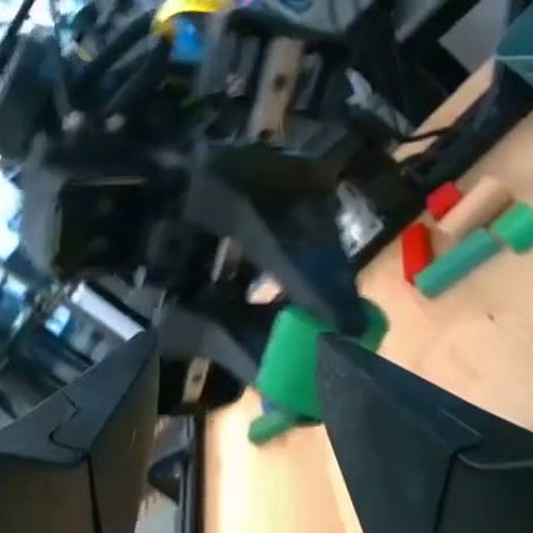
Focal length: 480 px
Quick one: depth of the red bar at pixel (415, 237) (inches)? 18.9 inches.
Given the gripper's current pointing direction, how far ahead of the fingertips is the green block at pixel (478, 246) (inches)? 11.4 inches.
How far should you strafe to line up with the red bar at pixel (415, 237) (inches)? Right by 8.0 inches.
